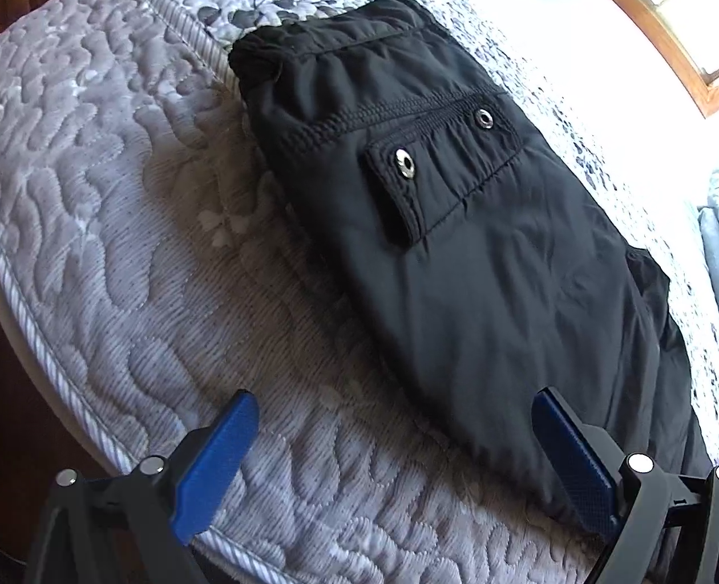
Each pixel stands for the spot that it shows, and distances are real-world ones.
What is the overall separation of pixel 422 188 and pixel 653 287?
251 mm

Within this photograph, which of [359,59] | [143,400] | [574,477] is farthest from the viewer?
[359,59]

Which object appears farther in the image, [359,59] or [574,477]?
[359,59]

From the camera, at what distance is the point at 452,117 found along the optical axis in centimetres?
15.5

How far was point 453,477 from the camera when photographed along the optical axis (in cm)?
14.9

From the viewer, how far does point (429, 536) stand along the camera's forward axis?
0.433ft

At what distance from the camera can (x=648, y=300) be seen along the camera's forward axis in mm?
226

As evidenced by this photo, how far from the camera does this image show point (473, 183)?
15.2 centimetres

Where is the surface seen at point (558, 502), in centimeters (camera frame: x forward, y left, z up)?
(13.8, -10.1, -11.1)

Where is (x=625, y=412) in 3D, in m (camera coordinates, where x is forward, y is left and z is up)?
(0.169, -0.169, -0.079)

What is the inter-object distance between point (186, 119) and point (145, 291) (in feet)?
0.315

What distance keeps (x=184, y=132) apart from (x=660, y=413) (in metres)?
0.379

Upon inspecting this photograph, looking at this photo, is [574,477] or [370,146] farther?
[370,146]

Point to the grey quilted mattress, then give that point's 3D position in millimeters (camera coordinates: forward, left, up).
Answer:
(109, 188), at (122, 111, 45)

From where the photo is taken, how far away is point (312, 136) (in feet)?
0.385

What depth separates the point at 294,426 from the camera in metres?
0.131

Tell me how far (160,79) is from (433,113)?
0.511 ft

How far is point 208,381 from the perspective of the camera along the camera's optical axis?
0.404ft
